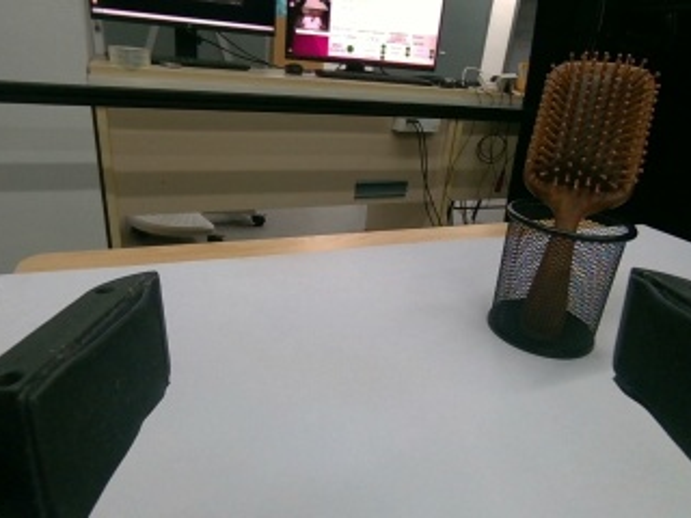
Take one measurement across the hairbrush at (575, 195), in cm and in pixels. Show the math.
True size ≈ 22.4 cm
Edge pixels: (540, 338), (610, 58)
Apparent size = √((610 − 540)² + (338 − 58)²) = 289 px
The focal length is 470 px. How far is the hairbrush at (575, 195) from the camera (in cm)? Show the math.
Distance from the camera = focal length × true size / apparent size = 470 × 22.4 / 289 = 36.4 cm
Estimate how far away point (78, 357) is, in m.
0.064
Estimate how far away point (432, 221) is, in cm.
181.5
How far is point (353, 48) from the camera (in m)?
1.758
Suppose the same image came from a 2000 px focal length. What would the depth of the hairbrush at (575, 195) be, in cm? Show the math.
Distance from the camera = focal length × true size / apparent size = 2000 × 22.4 / 289 = 155.0 cm
